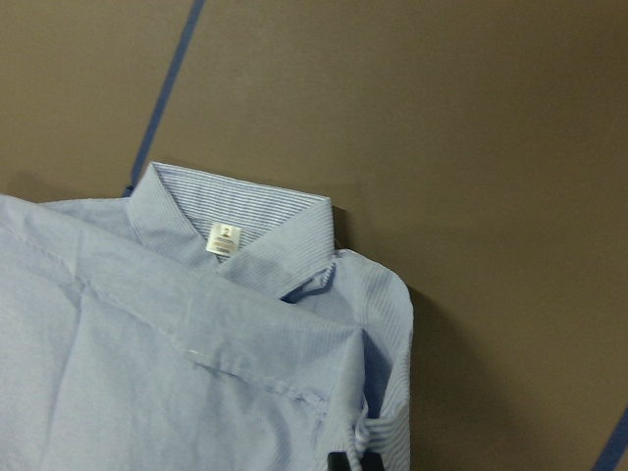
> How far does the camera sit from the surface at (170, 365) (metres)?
0.369 meters.
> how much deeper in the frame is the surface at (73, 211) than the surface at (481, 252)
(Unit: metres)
I'd say 0.109 meters.
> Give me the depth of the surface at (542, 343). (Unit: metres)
Somewhere near 0.280 meters.
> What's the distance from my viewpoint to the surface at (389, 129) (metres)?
Close to 0.316 meters.
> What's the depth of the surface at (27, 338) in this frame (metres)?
Roughly 0.419 meters.
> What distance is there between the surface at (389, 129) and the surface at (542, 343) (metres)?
I'd say 0.170 meters.
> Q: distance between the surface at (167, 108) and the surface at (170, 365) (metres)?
approx 0.212 meters
